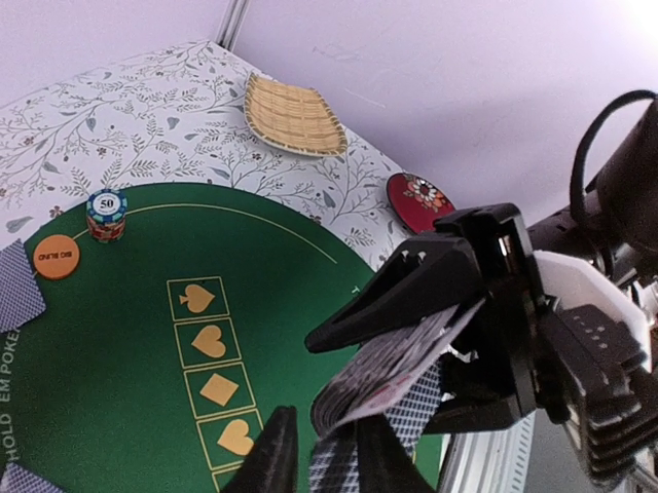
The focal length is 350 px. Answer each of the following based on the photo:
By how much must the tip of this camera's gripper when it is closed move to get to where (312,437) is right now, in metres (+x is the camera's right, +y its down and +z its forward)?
(-0.013, 0.125, 0.191)

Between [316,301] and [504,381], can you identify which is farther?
[316,301]

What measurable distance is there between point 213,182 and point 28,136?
26.5 cm

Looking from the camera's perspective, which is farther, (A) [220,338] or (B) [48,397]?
(A) [220,338]

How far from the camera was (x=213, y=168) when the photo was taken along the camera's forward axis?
428mm

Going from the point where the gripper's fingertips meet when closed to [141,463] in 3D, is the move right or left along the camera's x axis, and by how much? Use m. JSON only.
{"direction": "left", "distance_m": 0.144}

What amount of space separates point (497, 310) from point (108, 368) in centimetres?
28.4

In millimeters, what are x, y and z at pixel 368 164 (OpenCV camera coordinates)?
(74, -135, 595)

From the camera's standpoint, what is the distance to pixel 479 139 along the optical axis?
60.4 centimetres

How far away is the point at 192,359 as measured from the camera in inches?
11.05

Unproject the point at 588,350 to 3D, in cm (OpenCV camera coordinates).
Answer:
(6.7, 2.8, 6.9)

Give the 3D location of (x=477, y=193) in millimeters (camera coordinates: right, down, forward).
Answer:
(310, -100, 669)

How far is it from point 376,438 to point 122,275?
30.1 centimetres

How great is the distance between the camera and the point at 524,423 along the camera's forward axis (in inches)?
15.58

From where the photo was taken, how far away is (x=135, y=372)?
250mm

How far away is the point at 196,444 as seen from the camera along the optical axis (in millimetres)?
238

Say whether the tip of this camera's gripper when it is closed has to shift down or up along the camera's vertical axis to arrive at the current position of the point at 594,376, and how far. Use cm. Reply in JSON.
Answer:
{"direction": "up", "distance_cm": 2.1}

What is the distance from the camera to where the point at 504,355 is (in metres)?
0.131

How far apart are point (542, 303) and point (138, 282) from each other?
1.042 ft

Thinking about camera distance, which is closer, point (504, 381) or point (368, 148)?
point (504, 381)

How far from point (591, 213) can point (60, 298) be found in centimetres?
39.6

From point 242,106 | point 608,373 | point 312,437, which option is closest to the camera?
point 608,373

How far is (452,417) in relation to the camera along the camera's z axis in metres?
0.134

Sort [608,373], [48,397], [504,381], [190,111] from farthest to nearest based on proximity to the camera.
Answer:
[190,111]
[48,397]
[504,381]
[608,373]

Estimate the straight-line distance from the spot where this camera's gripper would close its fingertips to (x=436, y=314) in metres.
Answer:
0.061

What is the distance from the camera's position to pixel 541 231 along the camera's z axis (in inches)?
6.25

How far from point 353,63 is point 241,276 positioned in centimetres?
49.4
